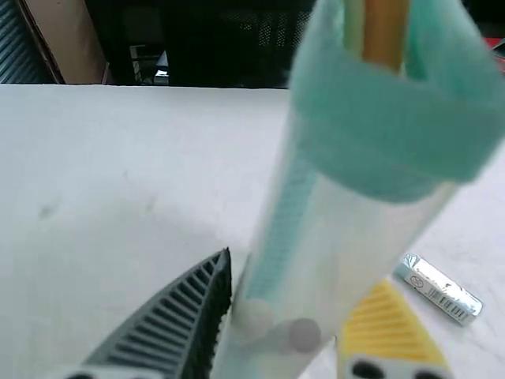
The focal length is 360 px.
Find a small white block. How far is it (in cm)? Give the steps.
Pixel: (438, 290)
Opposite edges: (430, 301), (447, 277)
Size in pixels = √((447 - 430)² + (301 - 277)²) = 29 px
Actual size ≈ 2.2 cm
Distance = focal length × actual size / size in pixels = 360 × 2.2 / 29 = 27.3 cm
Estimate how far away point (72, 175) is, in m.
0.325
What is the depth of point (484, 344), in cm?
24.1
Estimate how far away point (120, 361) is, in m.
0.079
